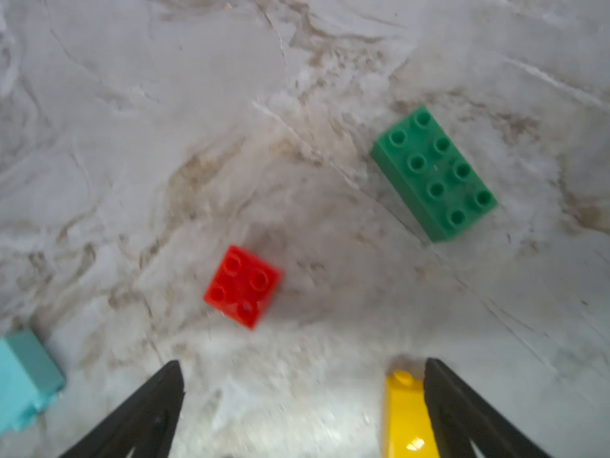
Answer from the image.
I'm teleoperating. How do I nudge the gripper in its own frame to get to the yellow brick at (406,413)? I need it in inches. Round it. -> Right: 2 inches / down: 2 inches / forward: 1 inch
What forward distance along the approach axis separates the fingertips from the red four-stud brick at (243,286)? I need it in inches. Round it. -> About 2 inches
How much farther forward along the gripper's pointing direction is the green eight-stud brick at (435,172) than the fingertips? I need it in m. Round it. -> About 0.07 metres
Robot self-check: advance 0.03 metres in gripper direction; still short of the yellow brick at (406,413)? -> No
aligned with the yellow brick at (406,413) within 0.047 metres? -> No
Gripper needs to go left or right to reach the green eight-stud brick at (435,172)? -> Right
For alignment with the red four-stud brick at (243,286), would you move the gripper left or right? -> Left
